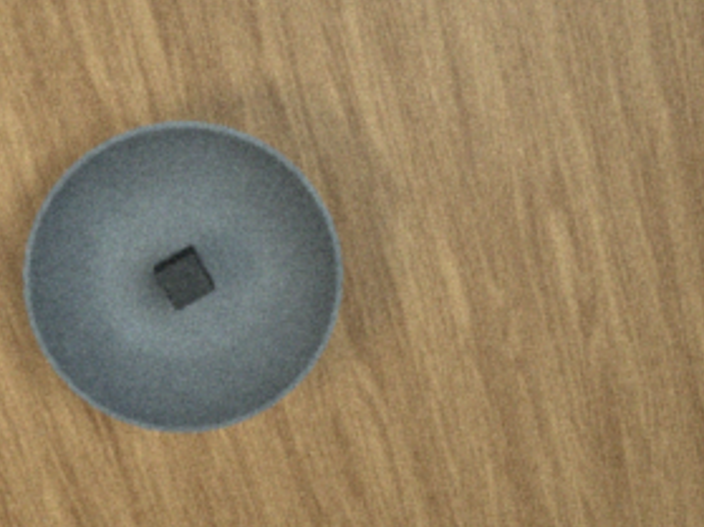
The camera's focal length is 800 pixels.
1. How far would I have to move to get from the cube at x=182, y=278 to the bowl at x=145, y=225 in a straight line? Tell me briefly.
About 40 mm.
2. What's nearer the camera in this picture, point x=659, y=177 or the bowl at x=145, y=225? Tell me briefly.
The bowl at x=145, y=225 is closest.
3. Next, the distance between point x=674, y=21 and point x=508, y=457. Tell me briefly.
Somewhere around 261 mm.
